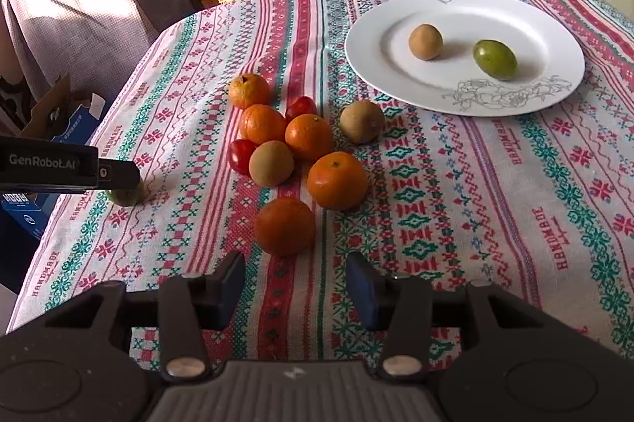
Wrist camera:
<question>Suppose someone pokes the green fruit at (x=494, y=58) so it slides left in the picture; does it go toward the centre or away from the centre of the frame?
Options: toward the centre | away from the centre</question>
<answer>toward the centre</answer>
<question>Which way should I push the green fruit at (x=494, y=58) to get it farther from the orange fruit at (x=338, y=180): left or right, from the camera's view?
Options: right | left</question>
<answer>right</answer>
